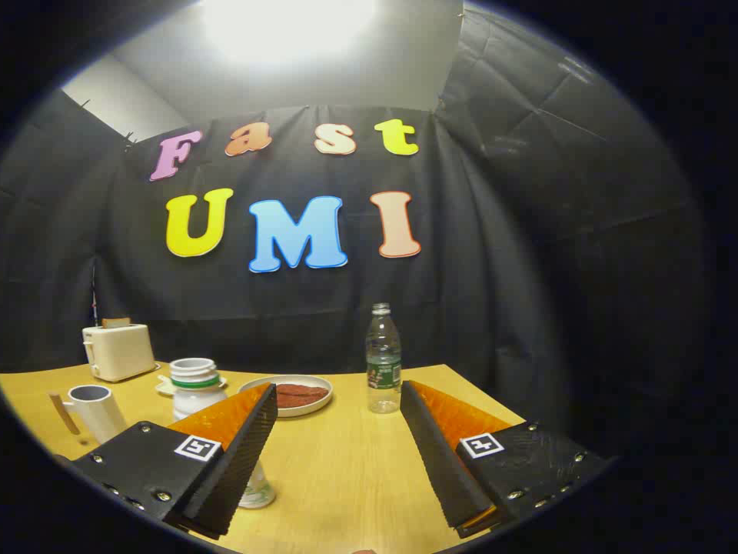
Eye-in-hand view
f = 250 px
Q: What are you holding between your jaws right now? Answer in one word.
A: Nothing
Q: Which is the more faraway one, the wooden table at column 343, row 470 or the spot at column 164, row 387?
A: spot at column 164, row 387
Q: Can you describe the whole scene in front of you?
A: I see a light wooden table with a toaster, a mug, a white bottle with a green band, a plate with something reddish-brown on it and a clear plastic bottle. Behind it hangs black cloth with colourful letters, and a bright light shines overhead.
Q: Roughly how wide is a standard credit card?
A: A standard credit card is about 8.6 centimetres wide.
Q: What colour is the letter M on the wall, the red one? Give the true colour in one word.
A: Blue
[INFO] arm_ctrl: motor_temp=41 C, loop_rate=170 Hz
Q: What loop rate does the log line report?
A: The log reports a loop rate of 170 Hz.
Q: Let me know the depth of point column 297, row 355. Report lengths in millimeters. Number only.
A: 697
